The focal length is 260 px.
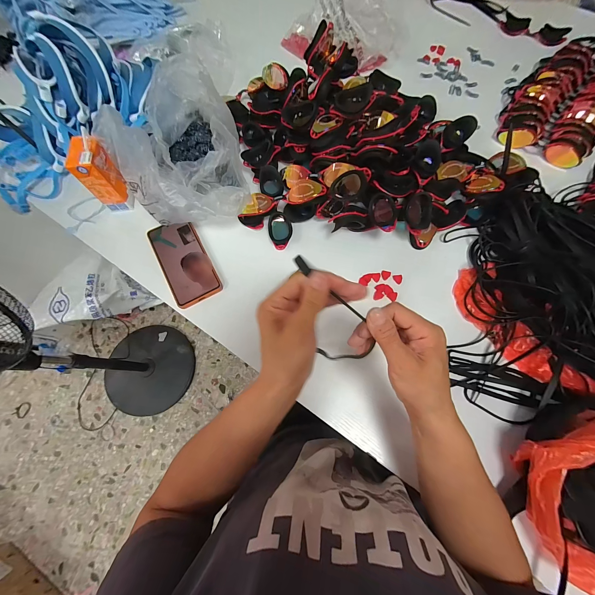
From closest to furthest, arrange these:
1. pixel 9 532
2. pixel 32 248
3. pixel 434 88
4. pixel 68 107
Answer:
1. pixel 68 107
2. pixel 434 88
3. pixel 32 248
4. pixel 9 532

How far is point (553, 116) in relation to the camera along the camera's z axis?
536 mm

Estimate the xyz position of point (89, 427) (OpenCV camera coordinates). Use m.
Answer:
(-0.889, 0.556, 1.113)

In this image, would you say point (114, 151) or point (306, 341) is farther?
point (114, 151)

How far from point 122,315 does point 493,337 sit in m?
1.404

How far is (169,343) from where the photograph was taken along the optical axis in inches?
45.56

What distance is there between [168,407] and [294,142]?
112.1 cm

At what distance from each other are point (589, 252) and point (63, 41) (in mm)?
939

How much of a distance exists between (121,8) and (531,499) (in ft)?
4.142

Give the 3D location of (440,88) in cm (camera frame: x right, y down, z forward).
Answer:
(33.1, -48.1, 60.1)

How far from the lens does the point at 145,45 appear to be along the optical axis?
0.631 meters

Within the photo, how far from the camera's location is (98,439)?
1.072 meters

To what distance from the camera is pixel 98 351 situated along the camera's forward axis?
119.6 cm

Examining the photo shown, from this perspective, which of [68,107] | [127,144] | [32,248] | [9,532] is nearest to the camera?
[127,144]

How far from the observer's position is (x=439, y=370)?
8.93 inches

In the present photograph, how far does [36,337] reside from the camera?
114.3 centimetres

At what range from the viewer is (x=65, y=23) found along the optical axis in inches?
16.99

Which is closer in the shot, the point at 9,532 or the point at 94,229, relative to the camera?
the point at 94,229

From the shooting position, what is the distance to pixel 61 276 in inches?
37.21

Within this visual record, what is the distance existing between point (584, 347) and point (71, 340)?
1676 millimetres

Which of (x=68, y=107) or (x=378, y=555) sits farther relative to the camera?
(x=68, y=107)

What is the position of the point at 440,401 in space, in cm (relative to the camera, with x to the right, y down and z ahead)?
(12.5, 9.1, 22.8)

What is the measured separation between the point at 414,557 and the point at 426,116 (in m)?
0.717
